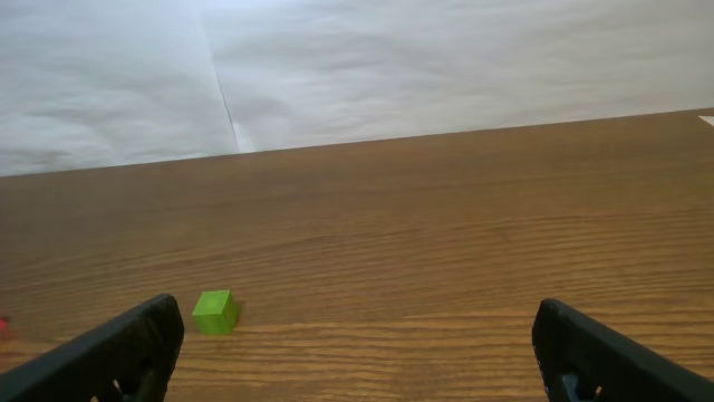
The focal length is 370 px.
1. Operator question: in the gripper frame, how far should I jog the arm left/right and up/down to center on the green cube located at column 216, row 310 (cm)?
Left 12.3 cm / down 15.6 cm.
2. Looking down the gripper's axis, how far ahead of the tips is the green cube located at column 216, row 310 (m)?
0.158 m.
